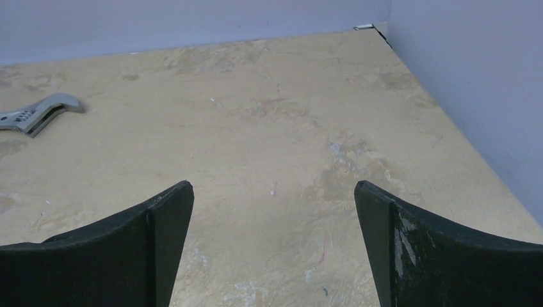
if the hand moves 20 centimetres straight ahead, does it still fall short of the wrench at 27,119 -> No
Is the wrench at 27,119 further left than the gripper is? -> Yes
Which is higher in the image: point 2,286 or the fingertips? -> The fingertips
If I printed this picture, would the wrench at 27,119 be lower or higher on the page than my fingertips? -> Higher
